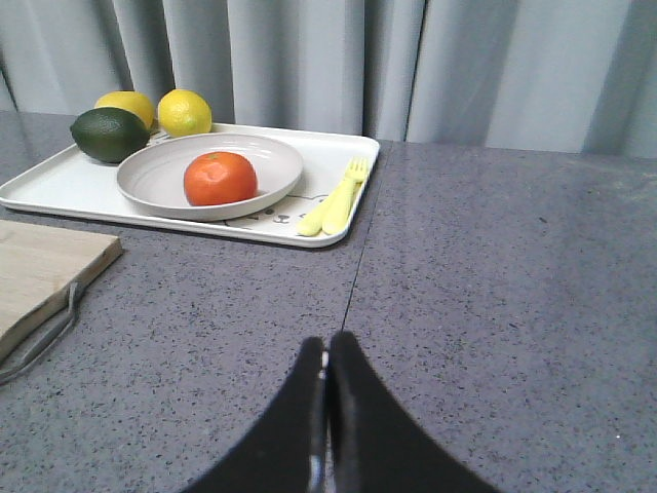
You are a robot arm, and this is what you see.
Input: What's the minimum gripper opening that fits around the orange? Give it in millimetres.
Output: About 68 millimeters
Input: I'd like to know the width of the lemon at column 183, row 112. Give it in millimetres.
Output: About 64 millimeters
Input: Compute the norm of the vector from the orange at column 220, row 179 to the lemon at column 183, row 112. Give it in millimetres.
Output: About 213 millimeters
